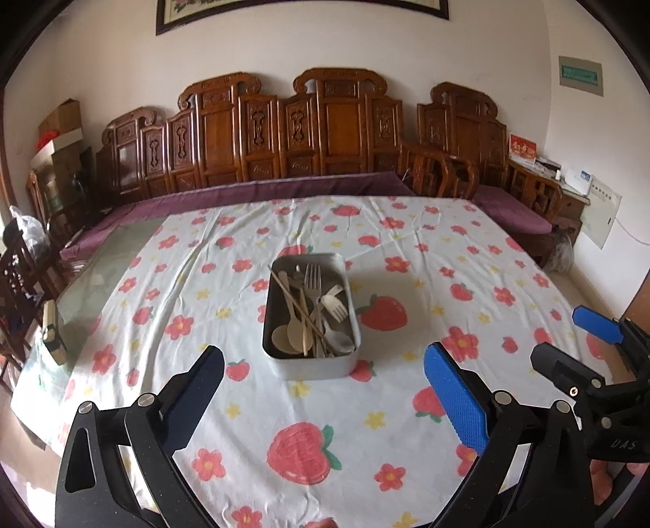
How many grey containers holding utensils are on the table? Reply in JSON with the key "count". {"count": 1}
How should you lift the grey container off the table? Keep it level, gripping the rim firmly.
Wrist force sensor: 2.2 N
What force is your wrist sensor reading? My wrist force sensor reads 2.2 N.
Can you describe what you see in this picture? A grey tray of utensils sits on a table covered with a strawberry-and-flower cloth, with carved wooden seating behind it and black gripper arms with blue pads in front.
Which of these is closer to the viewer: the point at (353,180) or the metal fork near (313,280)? The metal fork near (313,280)
